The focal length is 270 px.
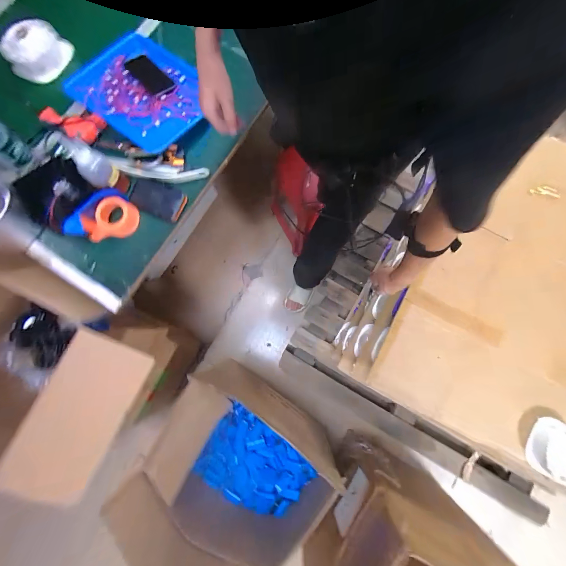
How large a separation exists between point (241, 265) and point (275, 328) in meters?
0.350

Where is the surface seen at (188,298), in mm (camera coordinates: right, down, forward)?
(-450, 72, 1271)

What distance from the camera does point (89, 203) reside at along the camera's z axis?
563mm

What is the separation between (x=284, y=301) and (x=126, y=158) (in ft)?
2.824

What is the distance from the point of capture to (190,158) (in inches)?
24.98

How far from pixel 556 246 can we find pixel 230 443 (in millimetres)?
1223

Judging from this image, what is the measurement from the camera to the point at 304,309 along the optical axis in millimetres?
1291

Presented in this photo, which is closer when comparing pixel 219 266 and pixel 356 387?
pixel 356 387

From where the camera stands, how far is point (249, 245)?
1317 millimetres

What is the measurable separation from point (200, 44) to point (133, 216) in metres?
0.365

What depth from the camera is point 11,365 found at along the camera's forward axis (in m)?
0.867

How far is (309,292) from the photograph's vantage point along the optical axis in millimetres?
1292

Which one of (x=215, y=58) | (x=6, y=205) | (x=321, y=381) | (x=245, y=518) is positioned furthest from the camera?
(x=321, y=381)

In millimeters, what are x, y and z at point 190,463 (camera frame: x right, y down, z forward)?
(-265, 518, 765)

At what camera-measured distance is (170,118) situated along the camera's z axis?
2.109 feet

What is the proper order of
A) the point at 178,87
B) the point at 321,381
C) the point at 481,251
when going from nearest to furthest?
the point at 178,87 < the point at 481,251 < the point at 321,381

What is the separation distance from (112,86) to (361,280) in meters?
1.052

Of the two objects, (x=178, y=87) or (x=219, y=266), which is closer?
(x=178, y=87)

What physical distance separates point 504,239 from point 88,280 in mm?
1095

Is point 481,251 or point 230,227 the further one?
point 230,227

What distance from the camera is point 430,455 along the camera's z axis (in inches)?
41.15

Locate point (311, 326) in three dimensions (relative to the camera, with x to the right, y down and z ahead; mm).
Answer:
(132, 199, 1218)

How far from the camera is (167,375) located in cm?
106.1
